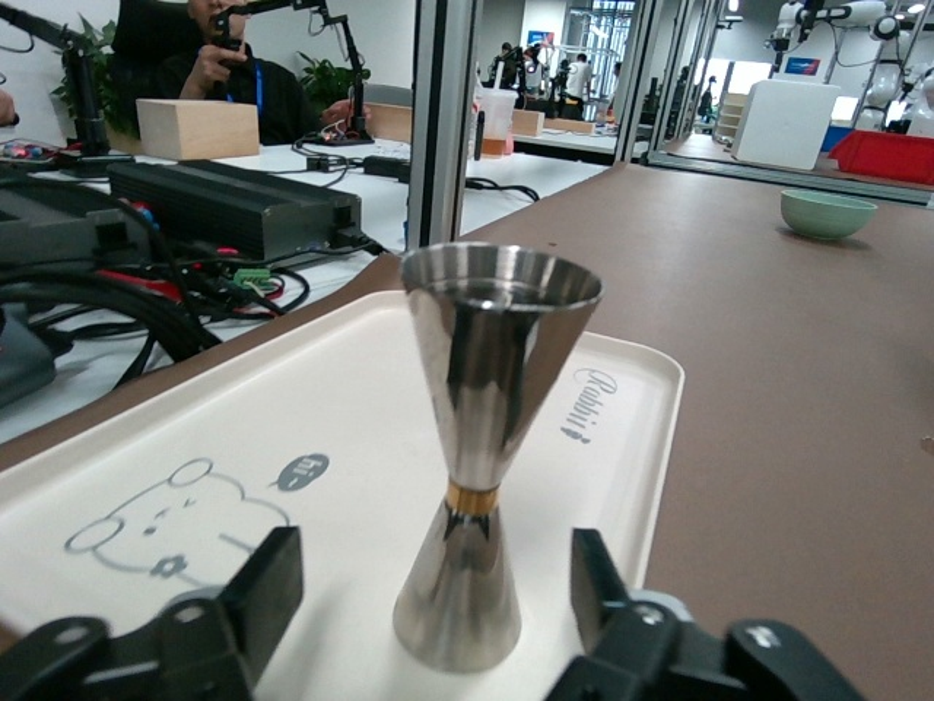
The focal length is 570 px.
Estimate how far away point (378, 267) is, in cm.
47.8
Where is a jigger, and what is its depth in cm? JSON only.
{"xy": [489, 440], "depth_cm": 13.4}
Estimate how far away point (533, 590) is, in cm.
19.5
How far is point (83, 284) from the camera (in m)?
0.268
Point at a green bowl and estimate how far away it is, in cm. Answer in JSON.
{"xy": [829, 213], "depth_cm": 83.5}
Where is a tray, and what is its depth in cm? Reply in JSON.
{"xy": [613, 393], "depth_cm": 33.1}
